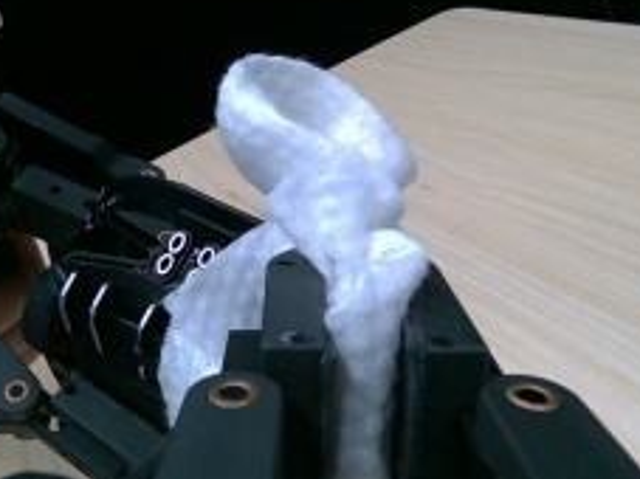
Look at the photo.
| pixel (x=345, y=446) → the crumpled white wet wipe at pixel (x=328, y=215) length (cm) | 3 |
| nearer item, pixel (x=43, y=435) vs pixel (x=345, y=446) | pixel (x=345, y=446) |
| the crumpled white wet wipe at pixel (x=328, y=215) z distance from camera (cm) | 9 |
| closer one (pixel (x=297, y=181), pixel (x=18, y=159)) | pixel (x=297, y=181) |
